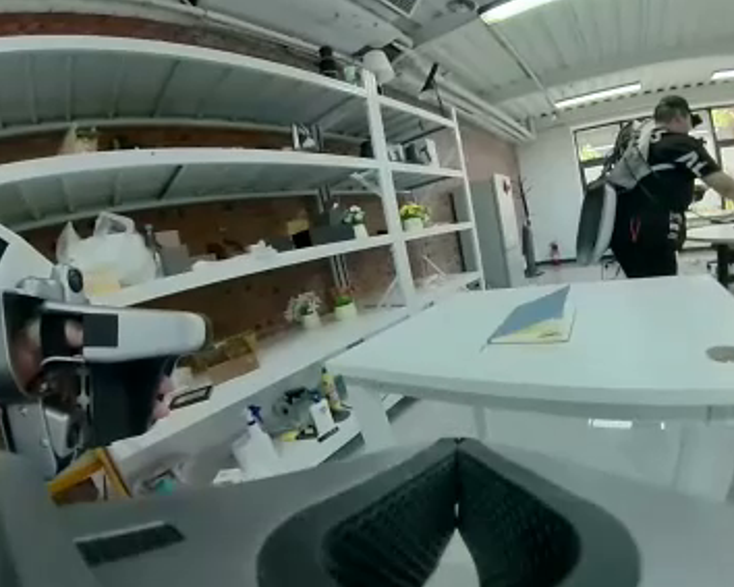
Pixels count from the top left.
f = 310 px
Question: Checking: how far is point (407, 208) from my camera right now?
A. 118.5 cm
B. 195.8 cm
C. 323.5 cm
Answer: B

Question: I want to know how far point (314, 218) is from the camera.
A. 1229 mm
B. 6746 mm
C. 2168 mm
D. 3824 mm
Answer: C

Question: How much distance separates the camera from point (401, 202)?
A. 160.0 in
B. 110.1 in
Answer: B

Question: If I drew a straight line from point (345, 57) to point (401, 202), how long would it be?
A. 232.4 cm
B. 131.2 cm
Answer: B

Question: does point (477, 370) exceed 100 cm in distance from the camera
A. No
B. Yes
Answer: A

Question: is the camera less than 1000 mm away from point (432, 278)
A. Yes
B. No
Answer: B

